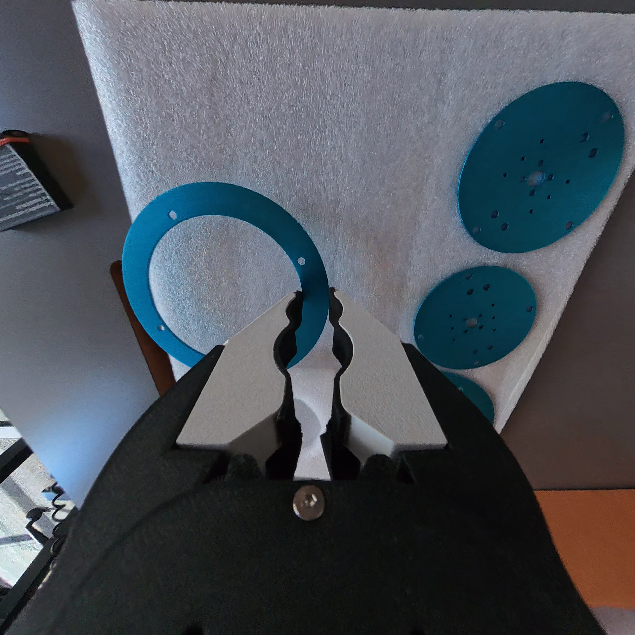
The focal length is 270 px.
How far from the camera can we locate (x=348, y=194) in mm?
153

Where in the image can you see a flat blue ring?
(206, 195)

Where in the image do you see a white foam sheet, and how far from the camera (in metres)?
[309, 103], 0.134 metres

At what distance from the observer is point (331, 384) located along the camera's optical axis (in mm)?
202

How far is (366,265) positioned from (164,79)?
0.466 feet

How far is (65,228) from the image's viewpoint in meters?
0.17

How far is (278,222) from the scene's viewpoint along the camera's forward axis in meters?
0.14

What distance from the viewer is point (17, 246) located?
17.6 cm

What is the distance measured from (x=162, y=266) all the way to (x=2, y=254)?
0.363ft

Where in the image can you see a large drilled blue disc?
[539,172]

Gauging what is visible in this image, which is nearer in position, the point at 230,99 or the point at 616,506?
the point at 230,99

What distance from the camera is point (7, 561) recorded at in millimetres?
1930

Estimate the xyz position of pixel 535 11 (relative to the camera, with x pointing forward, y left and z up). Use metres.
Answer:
(0.117, -0.096, 0.135)

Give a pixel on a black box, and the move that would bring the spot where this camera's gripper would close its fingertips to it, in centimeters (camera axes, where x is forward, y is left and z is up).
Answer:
(24, 182), offset (-0.5, 16.3, 6.1)

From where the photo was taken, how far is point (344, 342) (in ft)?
0.33

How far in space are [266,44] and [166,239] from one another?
0.375ft

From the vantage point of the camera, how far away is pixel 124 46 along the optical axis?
0.13 metres

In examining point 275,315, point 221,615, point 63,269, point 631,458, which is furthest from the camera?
point 631,458

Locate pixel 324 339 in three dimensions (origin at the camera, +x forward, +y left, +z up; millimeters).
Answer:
(197, -5, -17)

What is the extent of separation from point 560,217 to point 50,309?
0.34 metres

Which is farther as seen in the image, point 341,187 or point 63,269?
point 63,269
